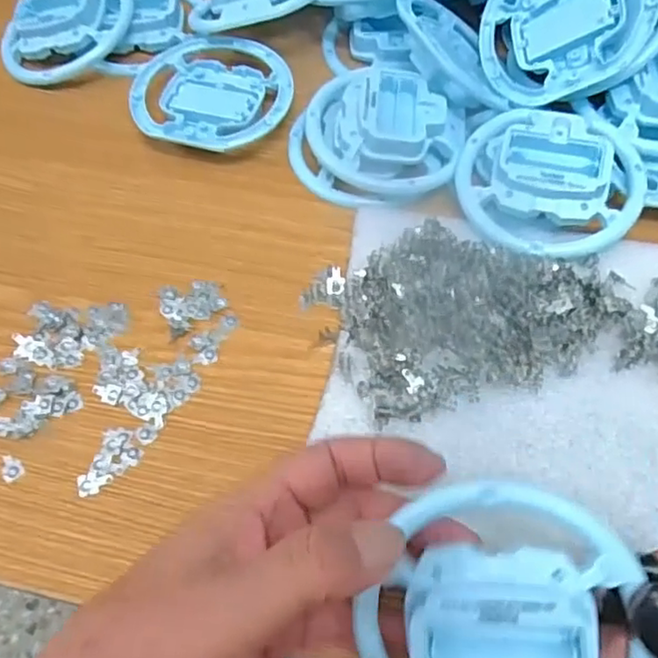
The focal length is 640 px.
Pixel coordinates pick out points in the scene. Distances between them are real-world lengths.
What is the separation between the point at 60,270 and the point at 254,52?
0.201 metres

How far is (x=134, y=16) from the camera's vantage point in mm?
465

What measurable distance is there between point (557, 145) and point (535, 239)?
5.9 cm

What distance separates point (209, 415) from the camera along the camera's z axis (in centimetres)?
33.4

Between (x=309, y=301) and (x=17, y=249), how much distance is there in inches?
7.56

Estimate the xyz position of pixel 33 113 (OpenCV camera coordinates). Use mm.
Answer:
(-213, -156, 462)

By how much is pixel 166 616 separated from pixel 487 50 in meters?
0.384

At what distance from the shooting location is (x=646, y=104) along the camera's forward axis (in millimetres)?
390

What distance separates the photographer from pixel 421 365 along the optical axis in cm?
32.6

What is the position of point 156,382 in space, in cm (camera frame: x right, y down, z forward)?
(-9.2, 2.8, 34.2)

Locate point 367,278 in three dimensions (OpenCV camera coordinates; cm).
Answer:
(2.1, -2.8, 34.9)

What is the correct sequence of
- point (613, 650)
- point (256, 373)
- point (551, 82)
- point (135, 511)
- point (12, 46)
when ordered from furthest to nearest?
1. point (12, 46)
2. point (551, 82)
3. point (256, 373)
4. point (135, 511)
5. point (613, 650)

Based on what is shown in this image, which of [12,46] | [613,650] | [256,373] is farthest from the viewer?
[12,46]

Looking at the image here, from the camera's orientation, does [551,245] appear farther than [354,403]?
Yes

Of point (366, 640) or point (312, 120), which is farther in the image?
point (312, 120)

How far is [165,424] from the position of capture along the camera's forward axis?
33.1cm

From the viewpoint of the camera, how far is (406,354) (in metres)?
0.329

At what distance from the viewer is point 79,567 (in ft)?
0.995

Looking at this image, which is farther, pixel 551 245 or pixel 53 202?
pixel 53 202

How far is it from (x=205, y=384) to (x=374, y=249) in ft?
0.393

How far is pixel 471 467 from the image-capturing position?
12.07 inches

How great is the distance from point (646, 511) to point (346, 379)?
15.2 centimetres

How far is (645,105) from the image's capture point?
39.0cm
